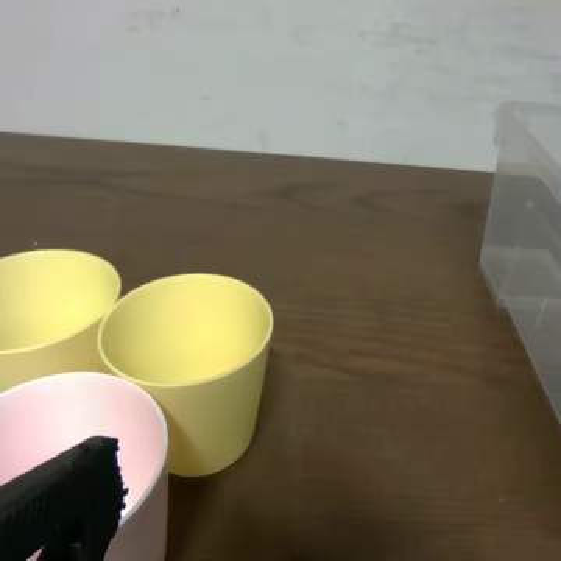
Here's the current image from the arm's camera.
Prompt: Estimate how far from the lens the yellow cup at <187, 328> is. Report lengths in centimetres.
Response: Estimated at 27.4 centimetres.

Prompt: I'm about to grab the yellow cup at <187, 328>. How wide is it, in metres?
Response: 0.063 metres, roughly.

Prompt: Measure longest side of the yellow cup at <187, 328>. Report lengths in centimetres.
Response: I make the yellow cup at <187, 328> about 9.5 centimetres.

